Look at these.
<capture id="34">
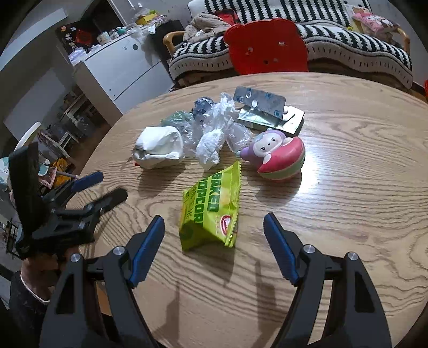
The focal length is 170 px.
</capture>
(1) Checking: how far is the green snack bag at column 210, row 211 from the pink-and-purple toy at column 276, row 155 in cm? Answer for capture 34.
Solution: As the crow flies, the green snack bag at column 210, row 211 to the pink-and-purple toy at column 276, row 155 is 8.4 centimeters.
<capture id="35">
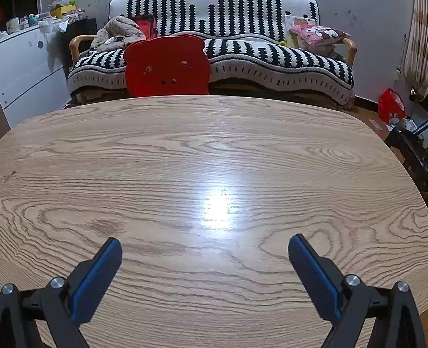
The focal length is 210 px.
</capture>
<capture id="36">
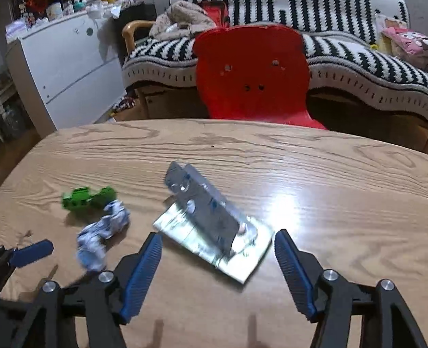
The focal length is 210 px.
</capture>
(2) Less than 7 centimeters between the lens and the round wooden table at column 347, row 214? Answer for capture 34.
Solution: no
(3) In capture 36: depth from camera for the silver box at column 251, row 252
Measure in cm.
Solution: The distance between the lens and the silver box at column 251, row 252 is 16.4 centimeters.
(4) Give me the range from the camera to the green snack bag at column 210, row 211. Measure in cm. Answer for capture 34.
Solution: Along the camera's viewing axis, the green snack bag at column 210, row 211 is 13.4 centimeters out.
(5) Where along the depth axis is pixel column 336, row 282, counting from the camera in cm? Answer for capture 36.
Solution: The distance from the camera to pixel column 336, row 282 is 6.4 centimeters.
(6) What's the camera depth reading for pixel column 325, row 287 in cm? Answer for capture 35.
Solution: The z-distance from the camera to pixel column 325, row 287 is 6.7 centimeters.
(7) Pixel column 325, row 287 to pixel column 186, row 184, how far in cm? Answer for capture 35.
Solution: Pixel column 325, row 287 and pixel column 186, row 184 are 22.9 centimeters apart.
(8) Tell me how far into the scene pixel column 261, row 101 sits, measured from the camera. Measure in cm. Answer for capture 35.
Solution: The photo places pixel column 261, row 101 at a depth of 47.3 centimeters.
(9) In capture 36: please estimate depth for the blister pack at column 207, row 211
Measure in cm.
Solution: The blister pack at column 207, row 211 sits 17.3 centimeters from the camera.
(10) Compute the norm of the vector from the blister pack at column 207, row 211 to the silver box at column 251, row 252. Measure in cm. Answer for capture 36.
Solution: As the crow flies, the blister pack at column 207, row 211 to the silver box at column 251, row 252 is 5.1 centimeters.
